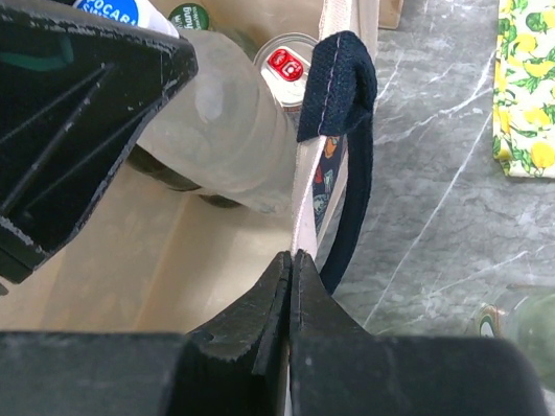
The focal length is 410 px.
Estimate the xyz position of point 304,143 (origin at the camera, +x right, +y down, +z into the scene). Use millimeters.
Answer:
(9, -22, 142)

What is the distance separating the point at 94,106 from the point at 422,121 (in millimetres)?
326

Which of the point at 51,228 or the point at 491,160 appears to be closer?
the point at 51,228

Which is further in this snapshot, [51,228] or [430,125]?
[430,125]

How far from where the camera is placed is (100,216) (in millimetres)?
298

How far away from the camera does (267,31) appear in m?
0.297

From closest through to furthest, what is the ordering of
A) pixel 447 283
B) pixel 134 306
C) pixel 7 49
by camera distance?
pixel 7 49
pixel 447 283
pixel 134 306

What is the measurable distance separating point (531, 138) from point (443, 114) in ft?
0.256

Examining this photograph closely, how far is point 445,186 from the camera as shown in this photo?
36.4 cm

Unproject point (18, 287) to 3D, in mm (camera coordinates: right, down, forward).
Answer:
(-152, 47, 251)

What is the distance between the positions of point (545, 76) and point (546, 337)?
0.250 m

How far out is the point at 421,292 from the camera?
0.356 meters

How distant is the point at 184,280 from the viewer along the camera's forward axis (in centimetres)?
40.2

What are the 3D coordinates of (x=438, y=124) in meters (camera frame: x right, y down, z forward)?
(0.150, -0.077, 0.373)

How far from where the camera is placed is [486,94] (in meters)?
0.367

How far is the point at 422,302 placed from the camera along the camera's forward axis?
13.97 inches

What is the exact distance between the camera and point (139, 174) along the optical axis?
328 millimetres

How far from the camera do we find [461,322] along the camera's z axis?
13.61 inches

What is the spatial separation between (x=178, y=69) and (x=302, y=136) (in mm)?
46

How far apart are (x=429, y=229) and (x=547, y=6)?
0.763 feet

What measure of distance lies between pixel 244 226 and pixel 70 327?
0.164 meters

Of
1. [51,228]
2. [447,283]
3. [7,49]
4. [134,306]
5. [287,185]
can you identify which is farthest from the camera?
[134,306]

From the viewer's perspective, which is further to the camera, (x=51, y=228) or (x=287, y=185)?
(x=287, y=185)
